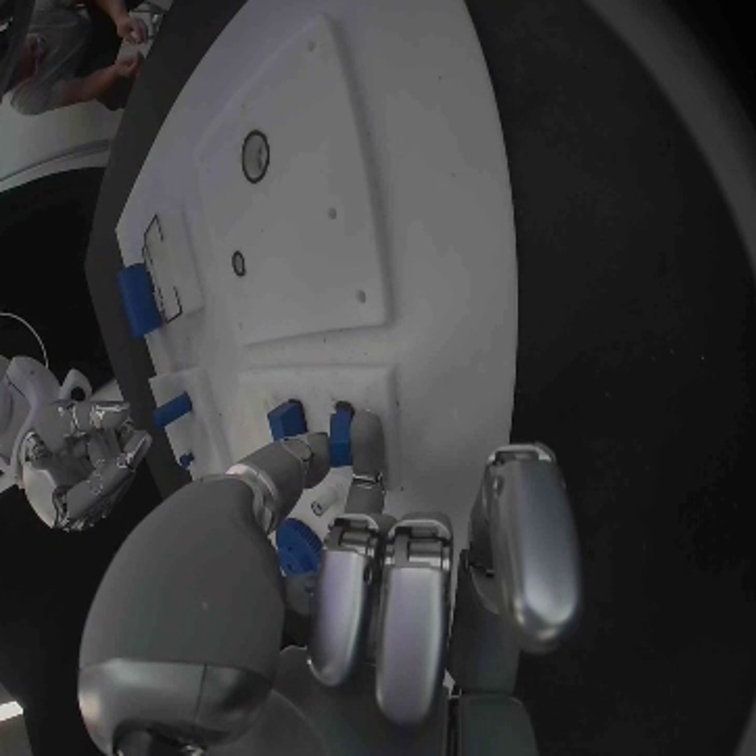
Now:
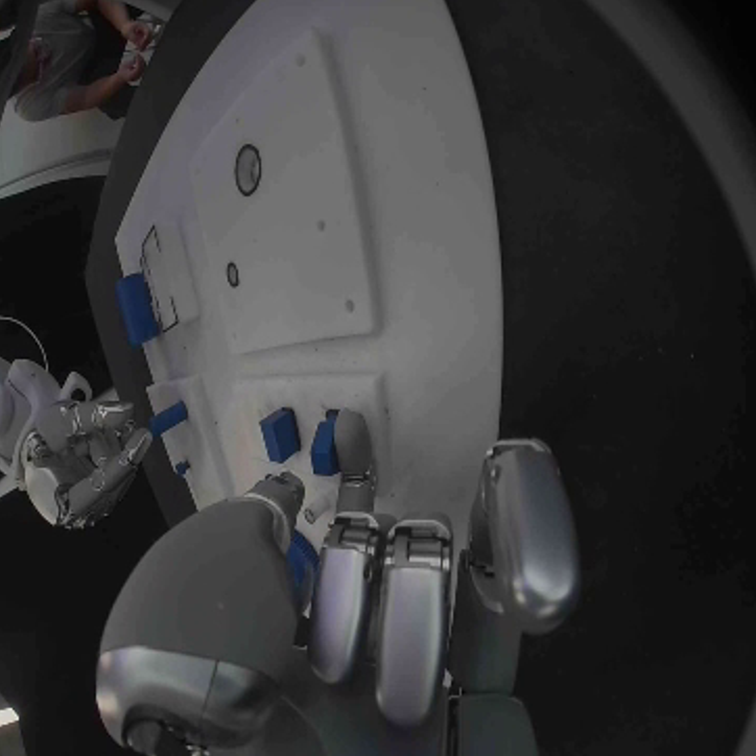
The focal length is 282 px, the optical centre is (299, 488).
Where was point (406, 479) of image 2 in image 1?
[416, 473]
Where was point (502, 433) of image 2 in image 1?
[513, 430]
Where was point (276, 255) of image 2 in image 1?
[285, 244]
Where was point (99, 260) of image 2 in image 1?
[99, 251]
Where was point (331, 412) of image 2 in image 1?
[340, 404]
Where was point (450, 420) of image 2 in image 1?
[462, 415]
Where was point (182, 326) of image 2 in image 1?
[186, 317]
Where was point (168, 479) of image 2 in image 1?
[171, 471]
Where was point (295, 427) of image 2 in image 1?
[303, 419]
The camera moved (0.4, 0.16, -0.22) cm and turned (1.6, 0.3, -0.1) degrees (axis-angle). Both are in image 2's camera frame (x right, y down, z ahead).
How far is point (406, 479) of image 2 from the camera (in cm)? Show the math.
Match in image 1: (416, 473)
Lens distortion: small
With the camera's turn undone = (416, 473) rotated by (-1.6, -0.3, 0.1) degrees = (414, 481)
Shift in x = 414 − 406 = 8 px, too small to triangulate
Depth by eye ≈ 14.0 cm
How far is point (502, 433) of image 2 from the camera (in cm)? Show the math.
Match in image 1: (513, 430)
Lens distortion: too large to triangulate
Depth by eye ≈ 10.0 cm
